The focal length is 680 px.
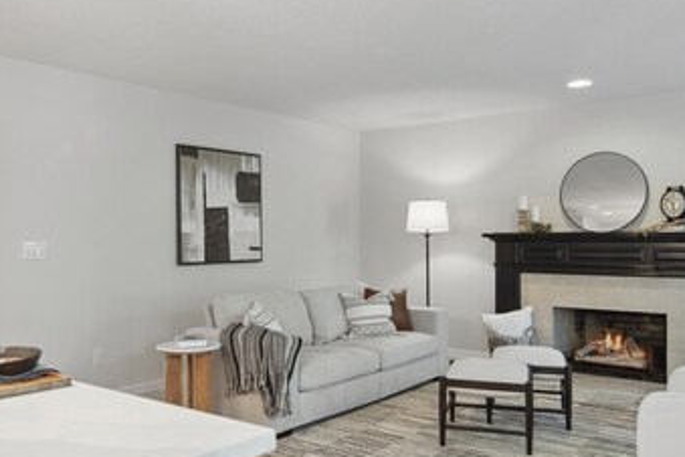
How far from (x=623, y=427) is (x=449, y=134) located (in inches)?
136

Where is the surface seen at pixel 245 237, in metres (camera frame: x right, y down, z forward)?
(-0.86, 0.09, 6.00)

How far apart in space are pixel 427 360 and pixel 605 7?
9.33 ft

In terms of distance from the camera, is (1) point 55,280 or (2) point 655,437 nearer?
(2) point 655,437

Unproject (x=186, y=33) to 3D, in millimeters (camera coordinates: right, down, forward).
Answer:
(-886, -1087, 3942)

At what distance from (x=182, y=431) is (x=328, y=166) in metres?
6.05

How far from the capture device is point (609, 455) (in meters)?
3.71

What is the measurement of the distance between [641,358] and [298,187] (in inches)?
134

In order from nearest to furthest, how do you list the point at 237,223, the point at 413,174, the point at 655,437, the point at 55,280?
1. the point at 655,437
2. the point at 55,280
3. the point at 237,223
4. the point at 413,174

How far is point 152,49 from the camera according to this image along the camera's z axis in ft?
13.9

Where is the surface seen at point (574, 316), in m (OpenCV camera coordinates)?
(2.09, 0.82, 6.35)

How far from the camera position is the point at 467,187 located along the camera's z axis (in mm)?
6812

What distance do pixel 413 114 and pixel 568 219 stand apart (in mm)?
1675

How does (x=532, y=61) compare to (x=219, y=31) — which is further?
(x=532, y=61)

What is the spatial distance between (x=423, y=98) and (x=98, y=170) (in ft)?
8.76

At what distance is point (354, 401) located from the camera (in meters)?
4.56

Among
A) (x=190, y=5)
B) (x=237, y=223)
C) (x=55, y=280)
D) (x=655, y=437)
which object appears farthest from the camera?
(x=237, y=223)

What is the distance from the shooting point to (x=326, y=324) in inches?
202

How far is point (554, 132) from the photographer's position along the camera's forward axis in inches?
249

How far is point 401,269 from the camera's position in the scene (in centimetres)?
717

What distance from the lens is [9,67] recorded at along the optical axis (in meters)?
4.32

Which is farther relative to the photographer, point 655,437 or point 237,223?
point 237,223

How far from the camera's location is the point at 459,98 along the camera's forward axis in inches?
231
